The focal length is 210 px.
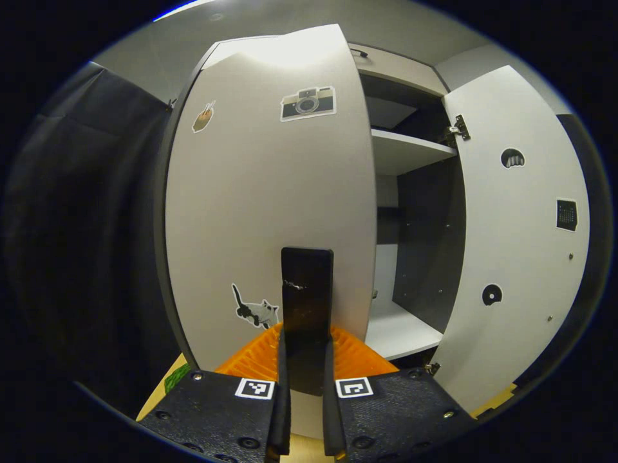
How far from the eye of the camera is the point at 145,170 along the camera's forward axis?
61.1 centimetres

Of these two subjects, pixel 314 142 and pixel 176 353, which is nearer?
pixel 314 142

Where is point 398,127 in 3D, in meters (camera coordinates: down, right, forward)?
(-0.342, 0.260, 0.486)

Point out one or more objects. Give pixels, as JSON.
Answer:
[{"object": "table", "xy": [161, 393]}]

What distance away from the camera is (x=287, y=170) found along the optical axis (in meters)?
0.161

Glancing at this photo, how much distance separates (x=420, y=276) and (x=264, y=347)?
0.463 m

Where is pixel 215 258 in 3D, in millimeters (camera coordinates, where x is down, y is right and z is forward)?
(30, -90, 184)

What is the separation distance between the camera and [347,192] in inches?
5.65

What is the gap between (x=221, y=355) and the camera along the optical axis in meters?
0.194

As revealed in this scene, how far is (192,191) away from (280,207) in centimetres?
11.0

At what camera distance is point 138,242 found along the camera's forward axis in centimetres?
59.8

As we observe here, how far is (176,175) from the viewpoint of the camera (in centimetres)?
20.1

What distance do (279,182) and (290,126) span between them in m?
0.060

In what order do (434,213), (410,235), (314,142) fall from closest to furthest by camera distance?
1. (314,142)
2. (434,213)
3. (410,235)

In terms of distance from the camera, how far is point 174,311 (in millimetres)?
209

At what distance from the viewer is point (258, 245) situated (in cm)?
16.9

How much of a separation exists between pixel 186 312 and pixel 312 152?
0.247 meters

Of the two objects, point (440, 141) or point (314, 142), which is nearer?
point (314, 142)
